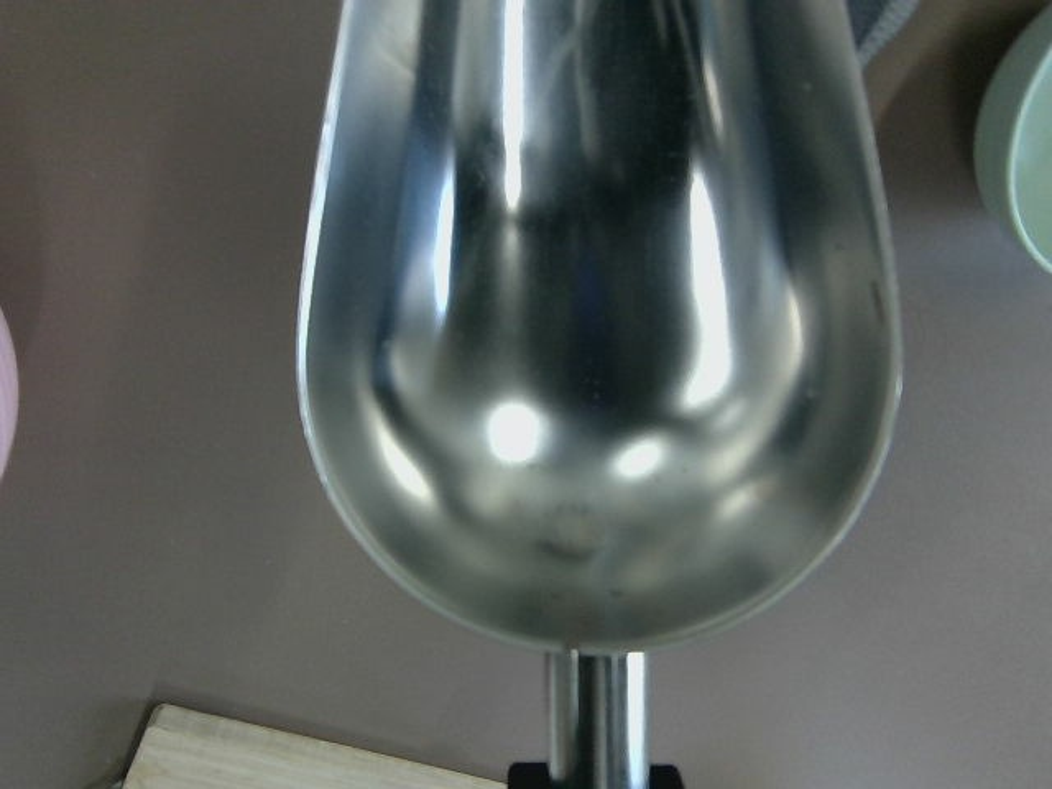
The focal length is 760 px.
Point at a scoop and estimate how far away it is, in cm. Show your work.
Pixel: (600, 313)
Endpoints: (299, 393), (896, 393)
Size in pixels = 896 − 299 = 597 px
Real size ≈ 11.4 cm
Depth = focal length × real size / size in pixels = 760 × 11.4 / 597 = 14.5 cm
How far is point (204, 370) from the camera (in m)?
0.346
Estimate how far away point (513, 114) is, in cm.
14.6
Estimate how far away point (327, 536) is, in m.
0.391
